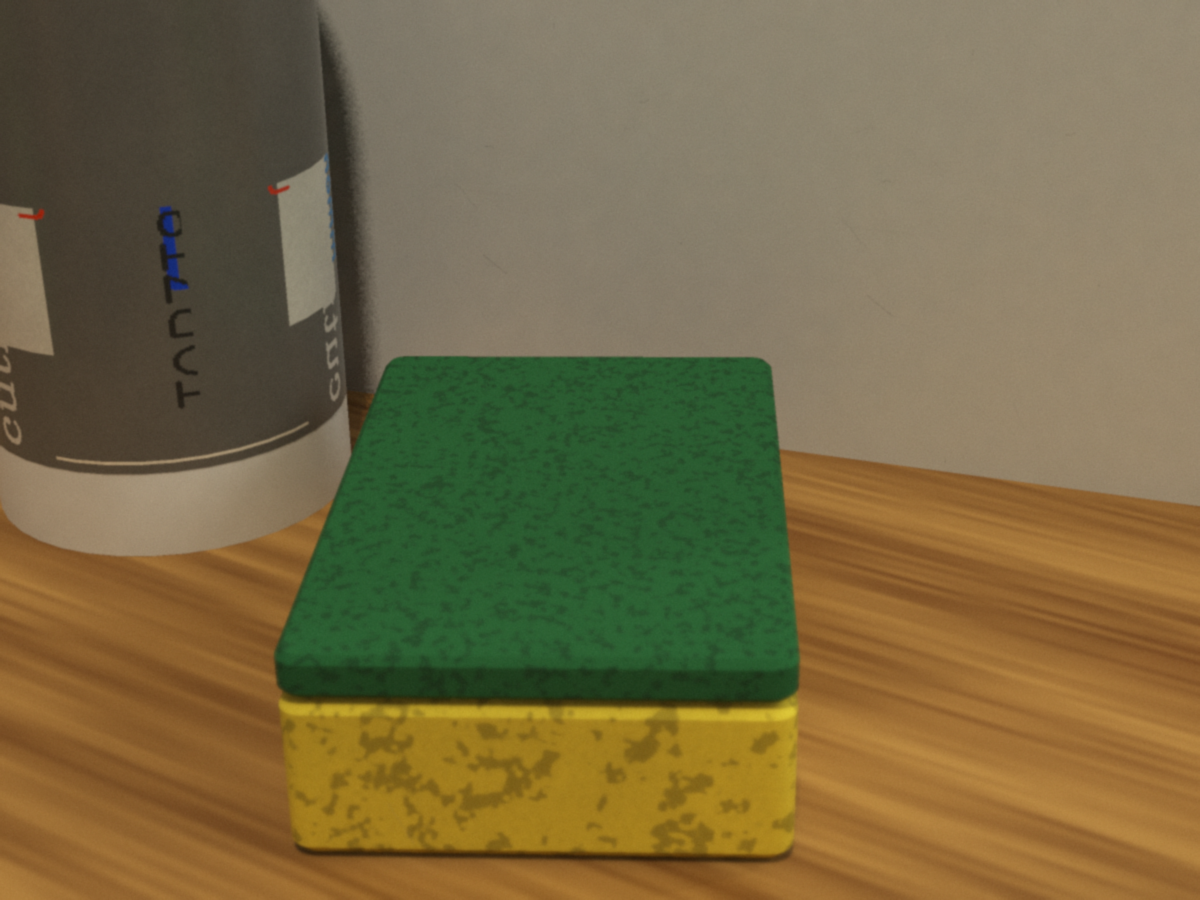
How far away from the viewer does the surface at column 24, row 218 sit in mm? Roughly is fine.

292

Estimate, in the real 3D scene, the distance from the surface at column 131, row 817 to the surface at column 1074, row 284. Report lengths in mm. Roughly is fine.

174

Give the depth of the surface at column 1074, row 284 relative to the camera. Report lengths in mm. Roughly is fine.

317

